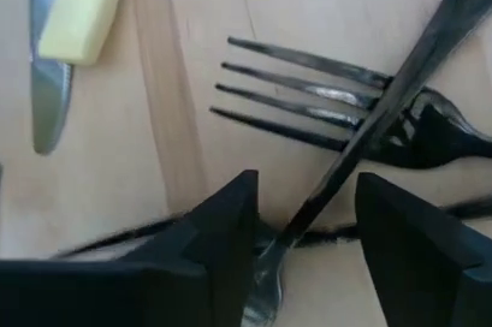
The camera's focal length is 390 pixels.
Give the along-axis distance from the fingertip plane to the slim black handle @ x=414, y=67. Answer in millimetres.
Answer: 13 mm along the approach axis.
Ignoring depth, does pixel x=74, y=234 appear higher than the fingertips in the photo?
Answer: No.
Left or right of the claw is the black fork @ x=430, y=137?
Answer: Right, no doubt.
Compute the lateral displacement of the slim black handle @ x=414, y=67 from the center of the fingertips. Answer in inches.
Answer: Roughly 1.2 in right for the slim black handle @ x=414, y=67.
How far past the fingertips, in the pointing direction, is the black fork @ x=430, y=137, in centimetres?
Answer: That'd be 0.6 cm.
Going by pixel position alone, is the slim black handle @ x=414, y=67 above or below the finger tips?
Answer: In the picture, the slim black handle @ x=414, y=67 is above the finger tips.
